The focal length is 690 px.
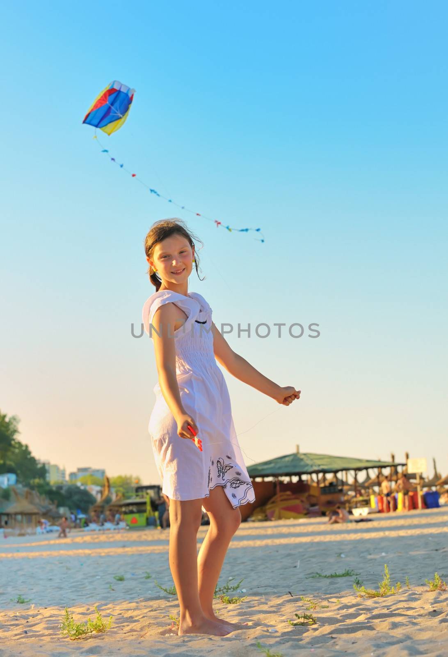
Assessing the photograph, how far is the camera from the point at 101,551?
1369 cm

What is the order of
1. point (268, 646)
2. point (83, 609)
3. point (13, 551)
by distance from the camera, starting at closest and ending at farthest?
point (268, 646) → point (83, 609) → point (13, 551)

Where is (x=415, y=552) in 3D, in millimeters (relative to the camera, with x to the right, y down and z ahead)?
(2043, 2388, 7305)

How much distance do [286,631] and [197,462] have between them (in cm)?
87

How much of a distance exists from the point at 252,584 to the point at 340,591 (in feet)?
3.95

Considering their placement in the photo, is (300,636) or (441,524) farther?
(441,524)

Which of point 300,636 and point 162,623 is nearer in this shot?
point 300,636

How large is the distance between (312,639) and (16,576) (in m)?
6.38

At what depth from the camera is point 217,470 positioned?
311 cm

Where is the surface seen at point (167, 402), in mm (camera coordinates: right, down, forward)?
(-241, 315, 2936)

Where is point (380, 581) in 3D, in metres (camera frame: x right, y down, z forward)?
(1.17, 1.89, 5.13)

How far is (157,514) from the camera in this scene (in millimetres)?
27078

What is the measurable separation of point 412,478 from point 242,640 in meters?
34.0

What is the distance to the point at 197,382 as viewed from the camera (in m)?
3.12

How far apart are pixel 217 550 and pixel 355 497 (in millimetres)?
26809

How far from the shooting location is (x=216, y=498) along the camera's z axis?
3.10 m

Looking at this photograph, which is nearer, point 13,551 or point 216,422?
point 216,422

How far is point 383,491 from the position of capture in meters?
29.7

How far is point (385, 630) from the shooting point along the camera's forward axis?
295 cm

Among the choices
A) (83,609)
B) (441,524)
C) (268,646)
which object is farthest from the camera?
(441,524)

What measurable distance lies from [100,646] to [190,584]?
17.5 inches

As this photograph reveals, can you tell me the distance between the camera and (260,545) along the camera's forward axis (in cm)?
1146

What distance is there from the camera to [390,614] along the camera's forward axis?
3367 mm
